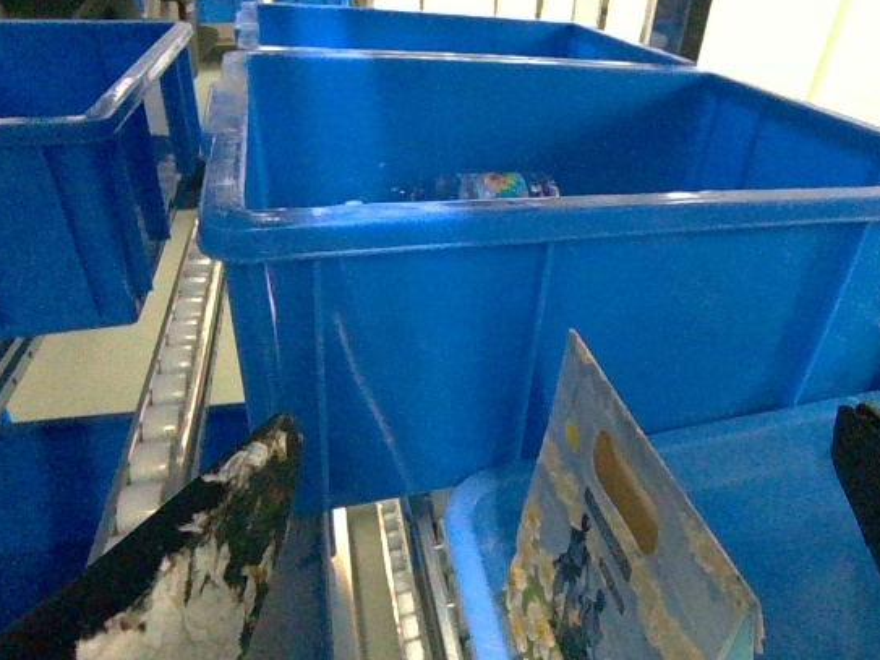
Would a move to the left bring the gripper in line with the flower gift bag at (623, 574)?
no
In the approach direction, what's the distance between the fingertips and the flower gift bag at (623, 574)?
Estimated 6.1 centimetres.
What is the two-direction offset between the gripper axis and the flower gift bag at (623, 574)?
The gripper should go 2.6 centimetres to the right and 12.0 centimetres down.
